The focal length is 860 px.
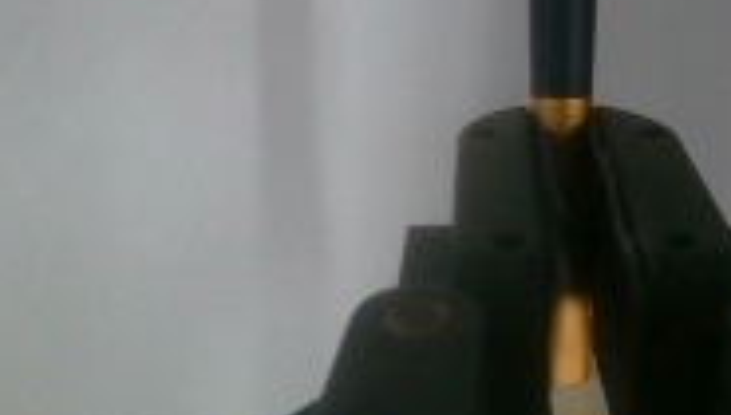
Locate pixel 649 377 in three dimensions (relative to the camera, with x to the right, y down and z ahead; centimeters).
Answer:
(2.6, 1.5, 7.6)

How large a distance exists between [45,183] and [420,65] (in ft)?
0.22

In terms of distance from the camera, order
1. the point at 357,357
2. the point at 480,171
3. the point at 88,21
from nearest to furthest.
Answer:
the point at 357,357 → the point at 480,171 → the point at 88,21

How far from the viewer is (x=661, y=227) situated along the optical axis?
0.08m

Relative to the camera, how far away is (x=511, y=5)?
153 millimetres

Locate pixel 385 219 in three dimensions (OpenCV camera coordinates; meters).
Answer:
(0.004, 0.002, 0.160)

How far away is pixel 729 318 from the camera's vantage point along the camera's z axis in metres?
0.07

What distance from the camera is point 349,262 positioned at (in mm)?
162

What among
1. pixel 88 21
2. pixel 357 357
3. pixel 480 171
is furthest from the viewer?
pixel 88 21

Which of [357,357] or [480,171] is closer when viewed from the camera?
[357,357]

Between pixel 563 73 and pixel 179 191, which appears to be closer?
pixel 563 73

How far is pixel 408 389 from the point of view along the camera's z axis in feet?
0.21

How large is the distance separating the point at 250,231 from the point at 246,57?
0.03 meters

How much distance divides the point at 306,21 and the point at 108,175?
0.04 meters

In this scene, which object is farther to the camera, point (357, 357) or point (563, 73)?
point (563, 73)

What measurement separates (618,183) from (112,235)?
0.10 metres

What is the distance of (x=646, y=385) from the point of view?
76mm

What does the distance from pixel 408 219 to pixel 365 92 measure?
0.081 ft

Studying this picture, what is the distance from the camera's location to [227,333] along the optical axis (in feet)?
0.54

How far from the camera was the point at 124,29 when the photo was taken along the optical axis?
0.497 feet

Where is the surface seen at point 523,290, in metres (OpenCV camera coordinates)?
(0.014, 0.007, 0.078)

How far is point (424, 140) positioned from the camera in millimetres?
157
